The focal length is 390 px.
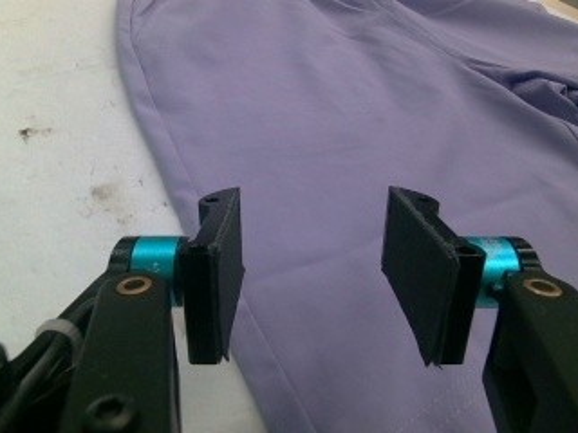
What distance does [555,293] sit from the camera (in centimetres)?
7.0

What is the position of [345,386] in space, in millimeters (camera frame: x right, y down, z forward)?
(18, 56, 128)

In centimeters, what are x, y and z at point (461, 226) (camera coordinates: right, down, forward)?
(8.0, 0.5, 18.3)

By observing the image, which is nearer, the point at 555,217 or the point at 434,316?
the point at 434,316

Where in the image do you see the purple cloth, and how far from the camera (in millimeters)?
(349, 109), 226 millimeters

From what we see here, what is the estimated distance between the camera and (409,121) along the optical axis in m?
0.229

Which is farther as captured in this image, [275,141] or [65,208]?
[275,141]

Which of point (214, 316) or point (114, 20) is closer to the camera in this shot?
point (214, 316)

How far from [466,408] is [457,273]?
8.0 cm

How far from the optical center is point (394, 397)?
0.128m

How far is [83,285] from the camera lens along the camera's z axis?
132 mm

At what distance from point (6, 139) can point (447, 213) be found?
201 millimetres

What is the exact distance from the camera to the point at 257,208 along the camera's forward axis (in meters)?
0.168

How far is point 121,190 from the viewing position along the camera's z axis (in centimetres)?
16.1

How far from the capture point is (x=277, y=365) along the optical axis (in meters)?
0.128

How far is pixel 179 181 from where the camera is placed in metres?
0.169

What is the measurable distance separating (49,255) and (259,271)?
7.5 cm

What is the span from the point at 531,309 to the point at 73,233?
0.145 meters
